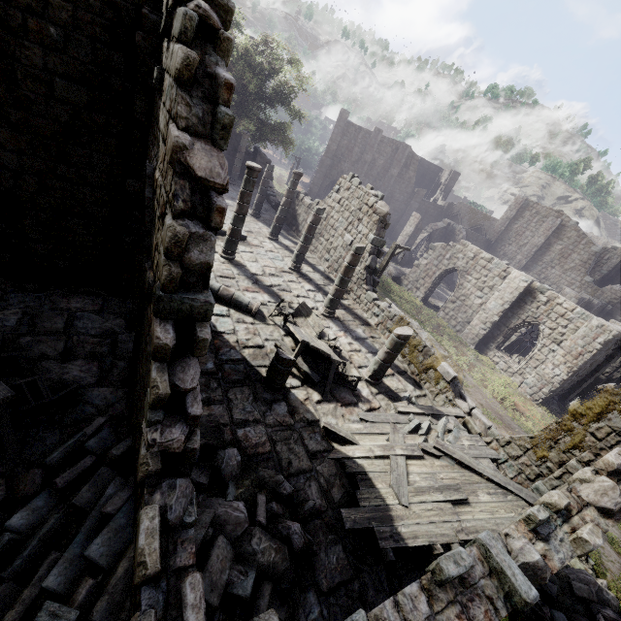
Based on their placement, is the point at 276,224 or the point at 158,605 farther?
the point at 276,224

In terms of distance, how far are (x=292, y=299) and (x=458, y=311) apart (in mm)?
15885

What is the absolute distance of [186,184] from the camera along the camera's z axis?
3.99 m

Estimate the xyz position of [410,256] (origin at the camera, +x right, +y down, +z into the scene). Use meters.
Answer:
(11.55, -6.19, 35.72)

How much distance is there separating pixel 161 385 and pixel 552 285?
43349mm

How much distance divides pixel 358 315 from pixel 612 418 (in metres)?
8.89

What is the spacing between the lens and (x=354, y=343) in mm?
12289

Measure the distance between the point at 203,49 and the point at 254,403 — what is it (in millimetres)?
6887

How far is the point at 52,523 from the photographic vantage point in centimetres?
390

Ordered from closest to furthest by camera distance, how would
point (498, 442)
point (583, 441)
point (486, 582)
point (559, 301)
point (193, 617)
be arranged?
point (193, 617) < point (486, 582) < point (583, 441) < point (498, 442) < point (559, 301)

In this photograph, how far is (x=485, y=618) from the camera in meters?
3.84

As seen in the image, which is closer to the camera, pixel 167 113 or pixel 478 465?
pixel 167 113

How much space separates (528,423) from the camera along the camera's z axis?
1609cm

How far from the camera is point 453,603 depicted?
382 centimetres

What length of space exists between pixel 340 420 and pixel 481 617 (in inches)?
196

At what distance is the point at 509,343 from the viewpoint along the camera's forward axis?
24.8 m

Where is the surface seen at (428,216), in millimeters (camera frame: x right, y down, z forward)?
(17667, -14032, 46531)

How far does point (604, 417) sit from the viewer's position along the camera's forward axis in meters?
7.49

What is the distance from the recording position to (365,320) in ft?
46.8

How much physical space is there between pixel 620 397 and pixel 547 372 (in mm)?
13050

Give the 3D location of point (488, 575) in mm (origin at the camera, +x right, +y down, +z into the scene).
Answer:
(2406, 3586, 4195)

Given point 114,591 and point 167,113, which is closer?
point 114,591

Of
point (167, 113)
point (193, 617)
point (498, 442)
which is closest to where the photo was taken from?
point (193, 617)
